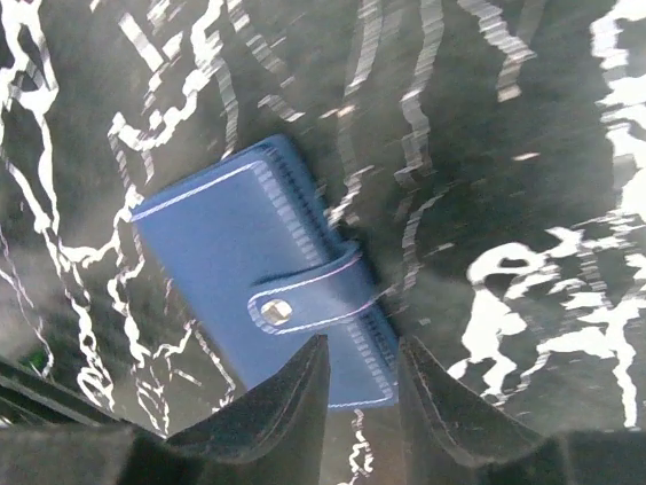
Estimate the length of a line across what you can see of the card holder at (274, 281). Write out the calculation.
Physical size ~ 10.4 cm
Opposite edges: (202, 171), (359, 407)
Size in pixels = sqrt((359 - 202)**2 + (407 - 171)**2) = 283 px
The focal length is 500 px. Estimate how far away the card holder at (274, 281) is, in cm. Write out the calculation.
Depth = focal length * physical size / size in pixels = 500 * 10.4 / 283 = 18.4 cm
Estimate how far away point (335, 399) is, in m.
0.196
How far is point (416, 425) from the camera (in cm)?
9.4
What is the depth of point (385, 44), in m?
0.134
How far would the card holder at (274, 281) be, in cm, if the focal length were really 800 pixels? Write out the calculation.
Depth = focal length * physical size / size in pixels = 800 * 10.4 / 283 = 29.4 cm
